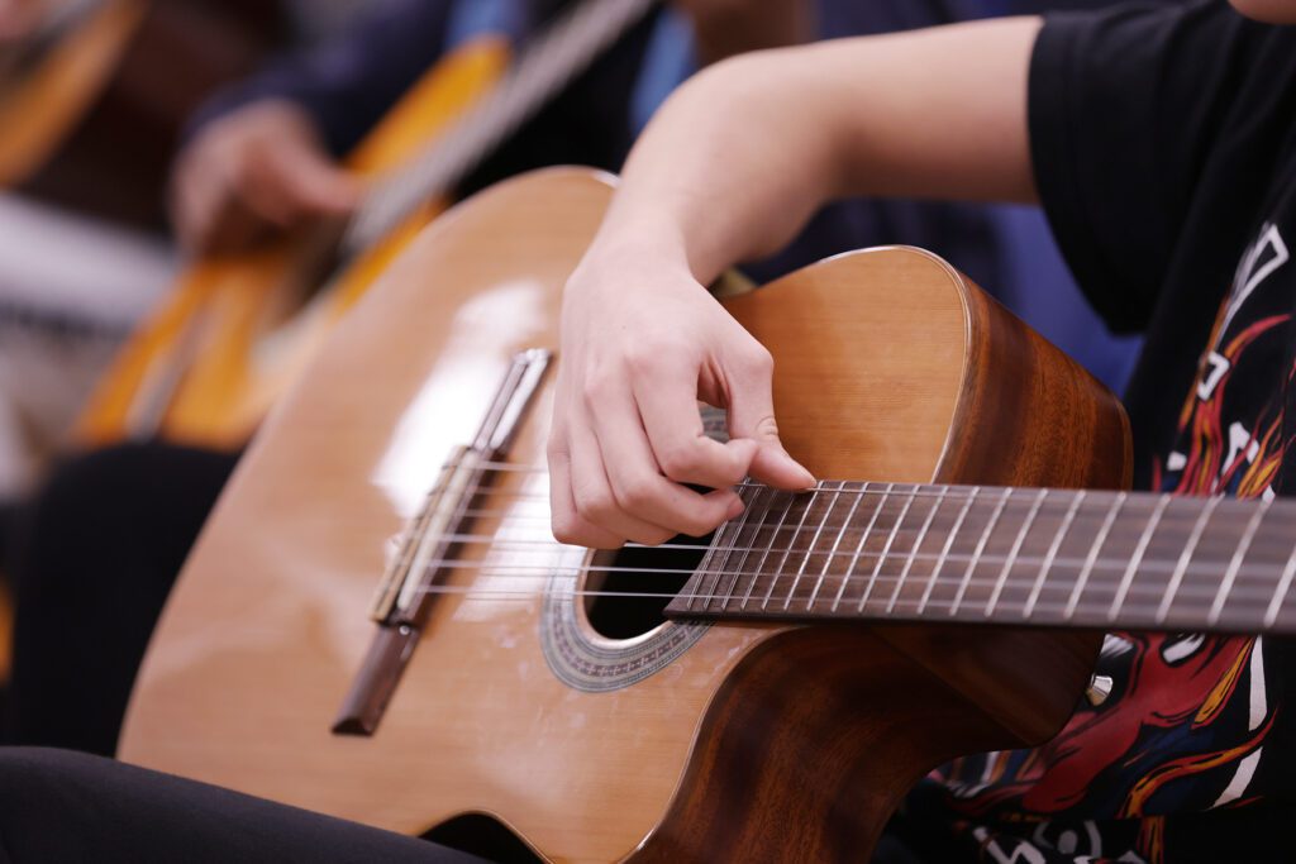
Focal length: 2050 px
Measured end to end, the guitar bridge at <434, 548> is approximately 20.4 cm.
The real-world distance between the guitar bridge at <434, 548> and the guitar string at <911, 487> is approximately 27.3 cm.
